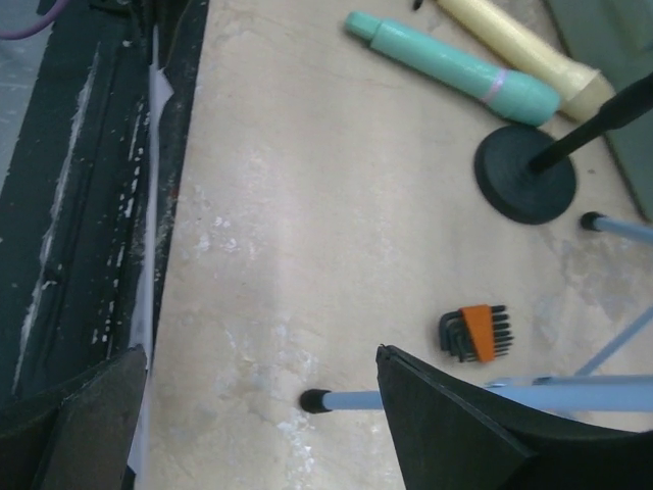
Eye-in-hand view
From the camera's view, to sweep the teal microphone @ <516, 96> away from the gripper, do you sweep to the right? yes
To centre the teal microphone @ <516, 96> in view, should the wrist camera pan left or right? right
